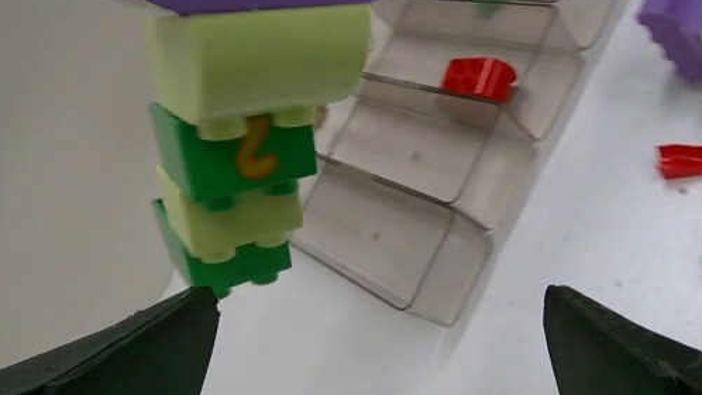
If this photo were printed on clear film and viewed from the back, would the bright green brick seen at column 254, row 264 be on the left or right of the purple brick seen at column 677, row 7?
(A) right
(B) left
-> (A)
If the bright green brick seen at column 254, row 264 and the purple brick seen at column 677, row 7 were packed in a box in reverse order from how the photo shows them, which side would the purple brick seen at column 677, row 7 be on, right or left?
(A) left
(B) right
-> (A)
Is it true that the bright green brick seen at column 254, row 264 is closer to the camera than the purple brick seen at column 677, row 7?
(A) yes
(B) no
-> (A)
